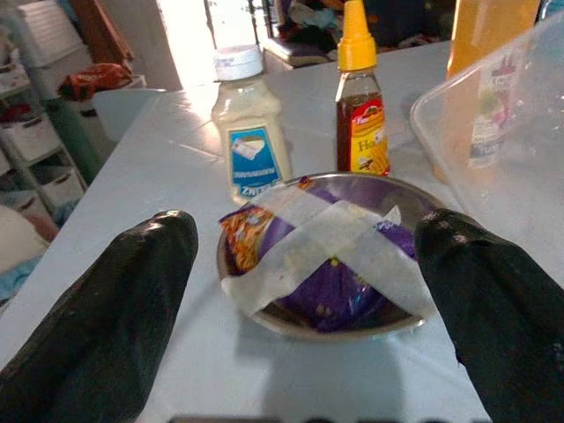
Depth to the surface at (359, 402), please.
184 mm
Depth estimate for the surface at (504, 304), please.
64 mm
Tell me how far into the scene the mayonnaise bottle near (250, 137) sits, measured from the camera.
306 mm
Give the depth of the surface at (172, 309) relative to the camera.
84 mm
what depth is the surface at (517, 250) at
71 mm
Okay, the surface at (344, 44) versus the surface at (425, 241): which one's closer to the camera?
the surface at (425, 241)
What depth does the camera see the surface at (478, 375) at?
74 mm
